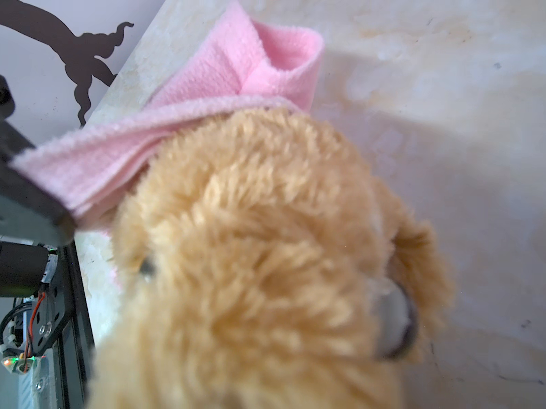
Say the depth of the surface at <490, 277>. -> The surface at <490, 277> is at a depth of 0.114 metres.
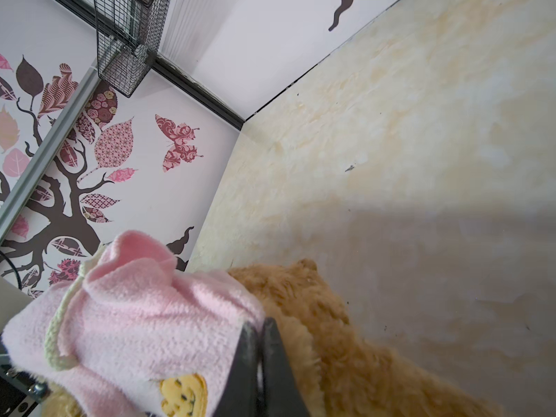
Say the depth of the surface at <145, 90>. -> The surface at <145, 90> is at a depth of 0.704 metres.
